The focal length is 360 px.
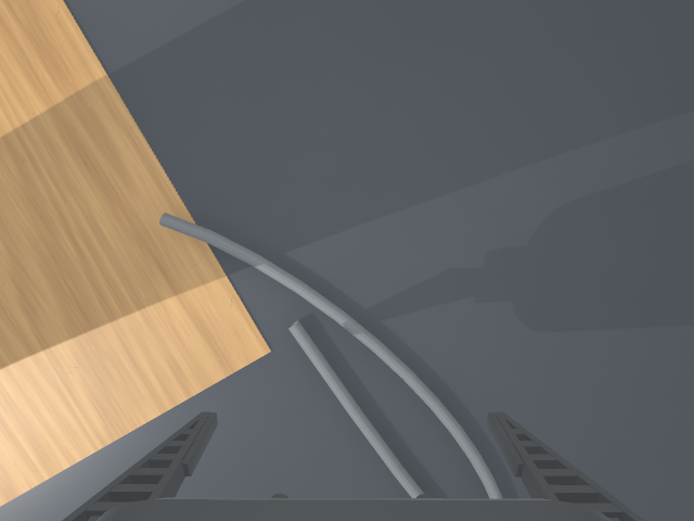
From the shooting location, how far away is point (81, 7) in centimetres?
18.1

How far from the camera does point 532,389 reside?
202 mm

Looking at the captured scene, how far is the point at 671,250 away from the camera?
0.663 ft

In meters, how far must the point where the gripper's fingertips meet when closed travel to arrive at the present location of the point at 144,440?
0.13

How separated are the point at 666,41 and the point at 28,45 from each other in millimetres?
338

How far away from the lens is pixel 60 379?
187 mm

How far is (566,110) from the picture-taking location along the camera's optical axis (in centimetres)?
19.5

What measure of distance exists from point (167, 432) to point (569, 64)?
0.30 m

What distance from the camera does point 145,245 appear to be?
186mm

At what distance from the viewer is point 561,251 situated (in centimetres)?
19.9

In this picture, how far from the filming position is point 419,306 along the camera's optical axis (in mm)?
196

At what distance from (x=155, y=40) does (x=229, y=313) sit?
0.478ft

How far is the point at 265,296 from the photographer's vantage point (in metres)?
0.19

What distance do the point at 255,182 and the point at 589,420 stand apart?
0.23 metres

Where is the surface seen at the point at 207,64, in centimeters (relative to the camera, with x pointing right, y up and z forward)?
(-7.2, 10.2, 18.5)

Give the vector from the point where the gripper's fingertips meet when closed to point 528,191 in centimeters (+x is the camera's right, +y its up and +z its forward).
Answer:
(9.8, 10.1, 5.5)

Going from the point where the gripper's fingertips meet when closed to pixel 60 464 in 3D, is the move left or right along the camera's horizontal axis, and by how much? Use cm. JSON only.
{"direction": "left", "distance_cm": 15.4}

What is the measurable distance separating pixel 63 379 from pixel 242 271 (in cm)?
10.9

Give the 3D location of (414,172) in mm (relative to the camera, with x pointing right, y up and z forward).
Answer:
(37, 48, 193)

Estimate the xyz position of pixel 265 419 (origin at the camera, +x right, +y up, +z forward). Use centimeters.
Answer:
(-4.5, -8.7, 19.5)

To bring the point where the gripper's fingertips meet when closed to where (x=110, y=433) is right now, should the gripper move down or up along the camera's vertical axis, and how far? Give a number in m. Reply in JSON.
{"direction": "down", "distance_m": 0.030}

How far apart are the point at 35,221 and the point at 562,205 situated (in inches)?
11.06
